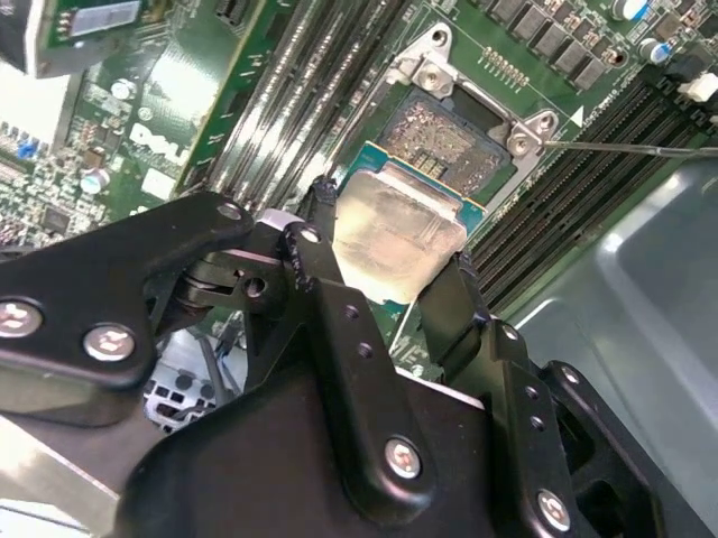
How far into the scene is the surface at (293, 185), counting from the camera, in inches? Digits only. 7.7
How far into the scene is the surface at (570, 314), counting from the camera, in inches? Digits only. 8.2
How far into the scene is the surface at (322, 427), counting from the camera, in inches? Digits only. 2.7
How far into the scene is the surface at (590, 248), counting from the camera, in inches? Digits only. 8.4
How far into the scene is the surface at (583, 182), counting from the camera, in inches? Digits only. 7.6
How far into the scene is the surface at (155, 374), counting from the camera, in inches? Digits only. 11.1
